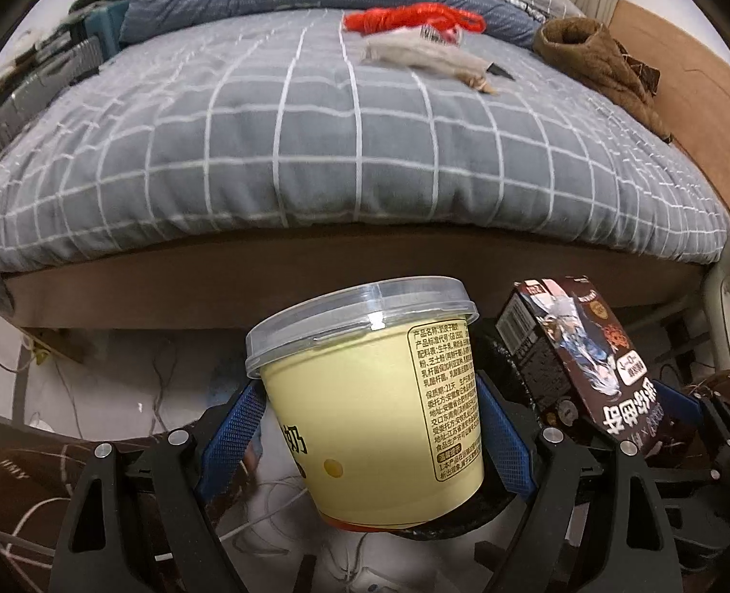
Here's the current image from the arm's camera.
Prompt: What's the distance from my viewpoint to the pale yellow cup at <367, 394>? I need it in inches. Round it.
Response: 3

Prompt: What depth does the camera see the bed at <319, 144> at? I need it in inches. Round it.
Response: 6

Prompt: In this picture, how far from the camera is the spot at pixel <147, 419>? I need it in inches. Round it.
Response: 19

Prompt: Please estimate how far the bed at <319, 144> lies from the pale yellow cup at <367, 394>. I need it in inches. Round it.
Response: 6

